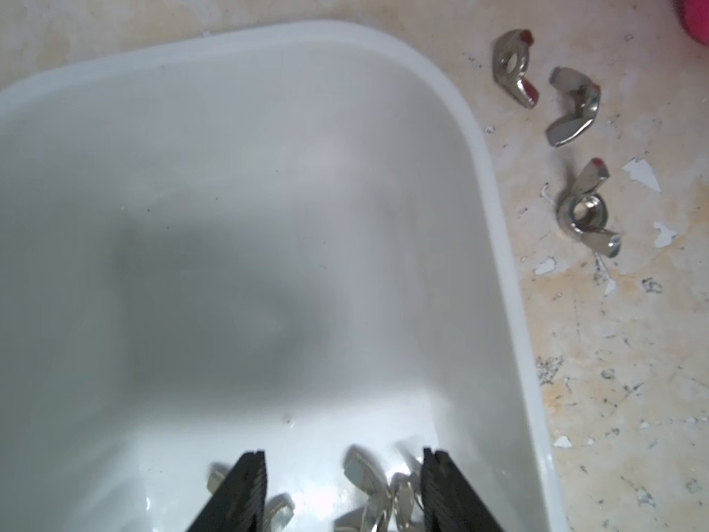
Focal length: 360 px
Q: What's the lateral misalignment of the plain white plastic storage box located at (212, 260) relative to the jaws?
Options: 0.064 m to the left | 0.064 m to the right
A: 0.064 m to the left
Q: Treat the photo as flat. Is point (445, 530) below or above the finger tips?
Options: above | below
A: below
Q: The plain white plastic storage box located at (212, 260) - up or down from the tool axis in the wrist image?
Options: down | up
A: up
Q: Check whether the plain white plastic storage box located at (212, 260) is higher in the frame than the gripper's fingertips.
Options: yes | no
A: yes
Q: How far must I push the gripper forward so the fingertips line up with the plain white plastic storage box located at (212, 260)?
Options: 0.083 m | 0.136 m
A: 0.083 m
